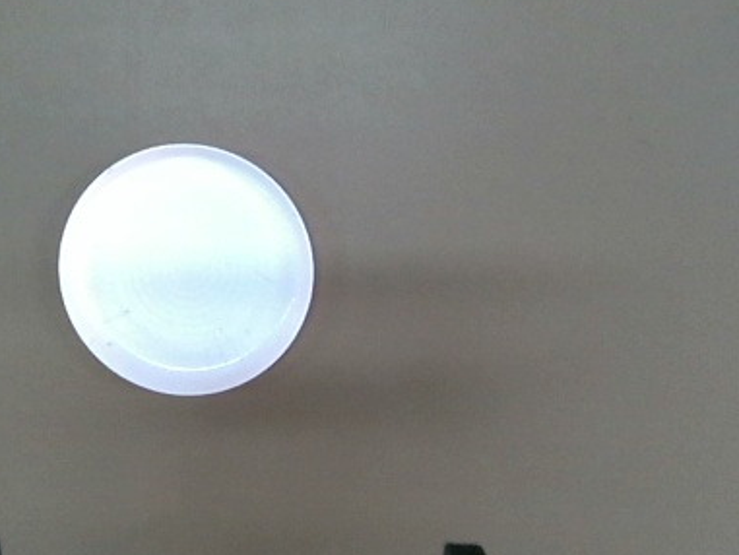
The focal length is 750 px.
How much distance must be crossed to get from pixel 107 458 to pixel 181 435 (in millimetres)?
61

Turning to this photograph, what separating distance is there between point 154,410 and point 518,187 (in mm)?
319

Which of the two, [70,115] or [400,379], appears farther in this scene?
[400,379]

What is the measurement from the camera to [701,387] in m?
0.597

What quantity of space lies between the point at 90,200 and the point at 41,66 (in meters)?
0.102

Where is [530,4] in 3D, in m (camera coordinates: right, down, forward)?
(0.111, -0.191, 0.545)

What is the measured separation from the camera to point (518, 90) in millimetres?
552

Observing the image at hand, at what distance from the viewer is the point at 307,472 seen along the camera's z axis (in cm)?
57.7

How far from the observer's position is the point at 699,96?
0.567m

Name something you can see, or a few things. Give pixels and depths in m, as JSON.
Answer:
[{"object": "pink plate", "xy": [185, 268], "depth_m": 0.540}]

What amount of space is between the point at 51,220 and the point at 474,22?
336 millimetres

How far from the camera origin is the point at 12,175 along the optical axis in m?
0.522

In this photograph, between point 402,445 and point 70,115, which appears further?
point 402,445

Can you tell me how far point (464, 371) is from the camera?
0.578 metres

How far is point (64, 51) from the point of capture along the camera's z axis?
1.684 ft

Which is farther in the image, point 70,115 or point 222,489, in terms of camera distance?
point 222,489

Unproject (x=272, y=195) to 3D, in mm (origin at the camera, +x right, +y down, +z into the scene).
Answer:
(-70, -59, 531)

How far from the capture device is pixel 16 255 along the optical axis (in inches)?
20.88
